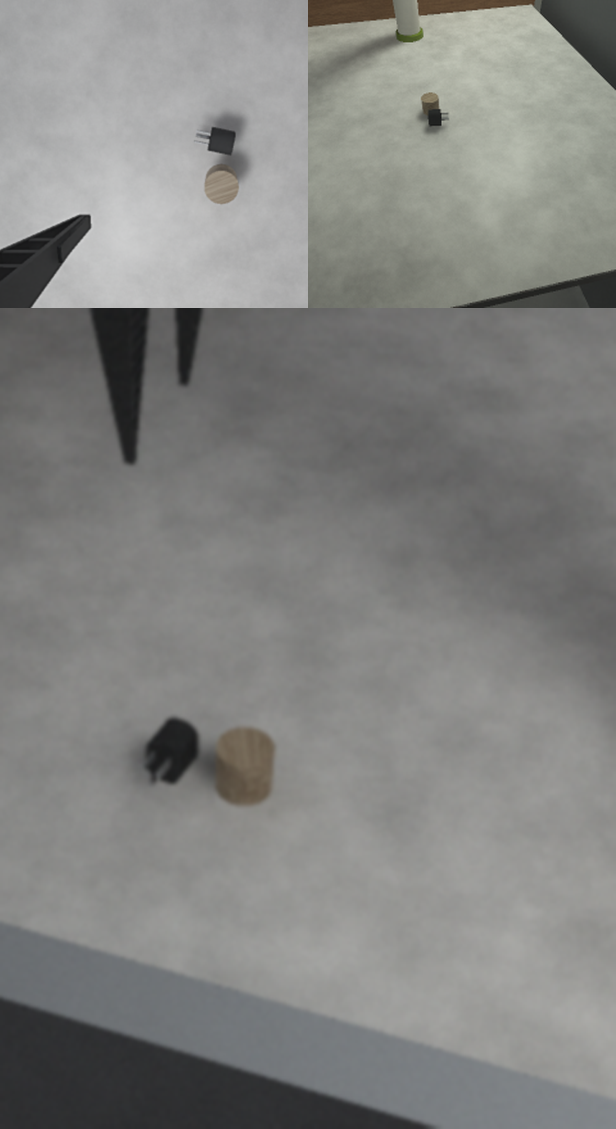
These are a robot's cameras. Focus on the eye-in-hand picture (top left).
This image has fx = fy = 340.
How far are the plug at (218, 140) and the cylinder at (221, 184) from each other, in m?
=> 0.051 metres
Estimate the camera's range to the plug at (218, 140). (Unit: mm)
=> 371 millimetres
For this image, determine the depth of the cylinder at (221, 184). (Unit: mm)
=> 380 millimetres
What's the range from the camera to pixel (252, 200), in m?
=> 0.414 metres
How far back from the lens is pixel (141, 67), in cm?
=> 41.0 centimetres
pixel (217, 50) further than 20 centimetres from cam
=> yep
